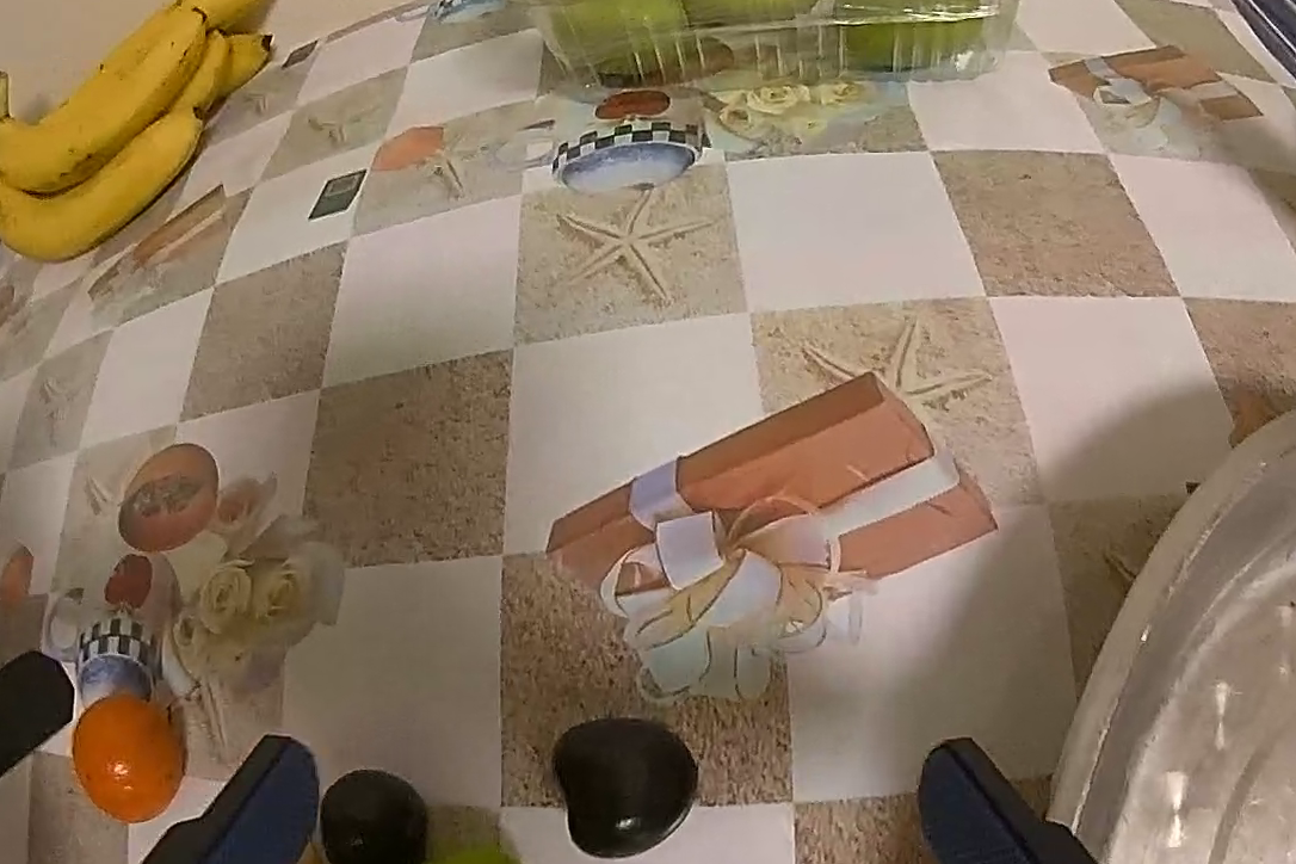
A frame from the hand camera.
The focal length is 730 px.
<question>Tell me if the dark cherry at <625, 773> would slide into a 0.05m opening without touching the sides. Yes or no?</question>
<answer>yes</answer>
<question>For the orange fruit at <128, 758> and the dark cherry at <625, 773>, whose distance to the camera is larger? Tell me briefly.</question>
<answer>My answer is the orange fruit.</answer>
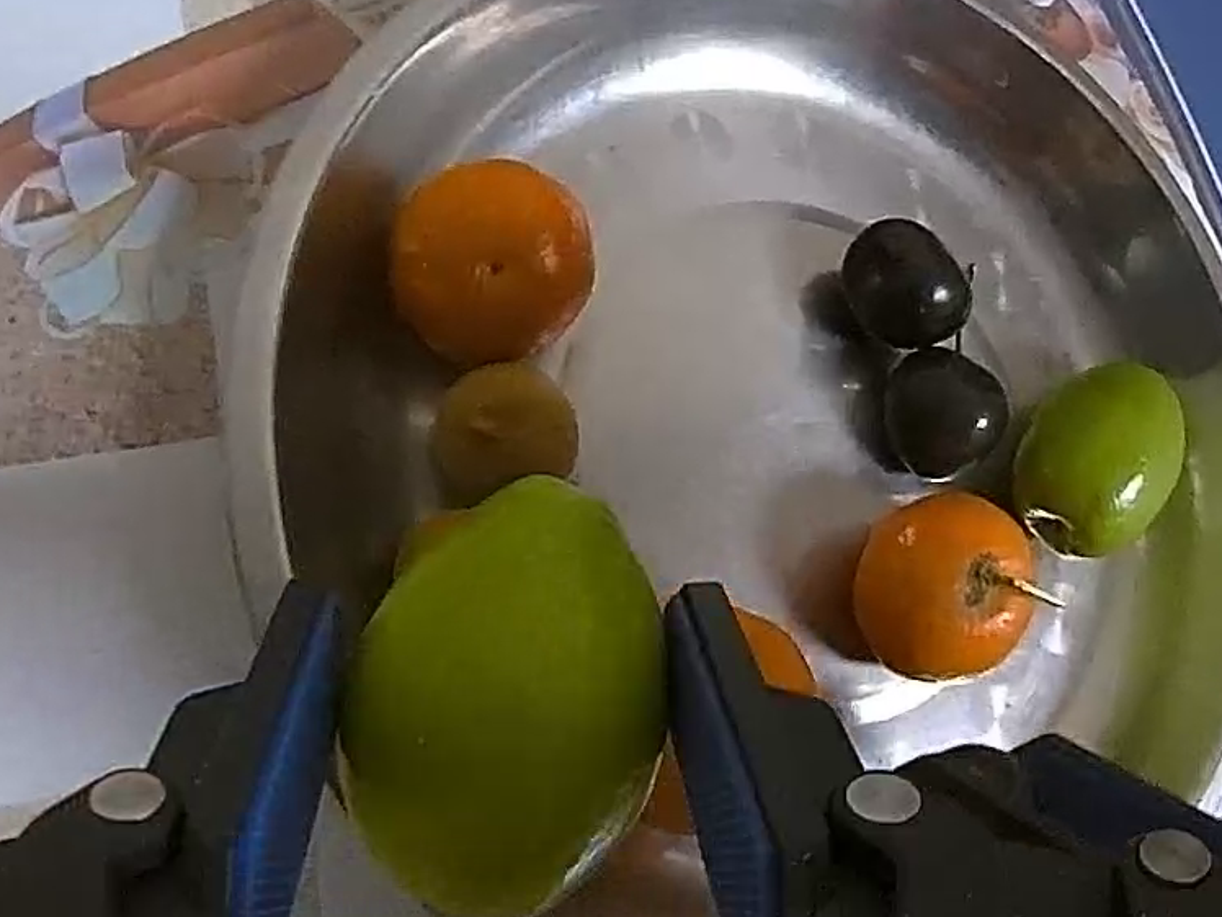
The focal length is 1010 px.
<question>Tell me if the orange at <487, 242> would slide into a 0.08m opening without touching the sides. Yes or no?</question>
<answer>yes</answer>
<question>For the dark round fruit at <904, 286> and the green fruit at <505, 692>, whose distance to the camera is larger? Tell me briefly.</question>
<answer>My answer is the dark round fruit.</answer>
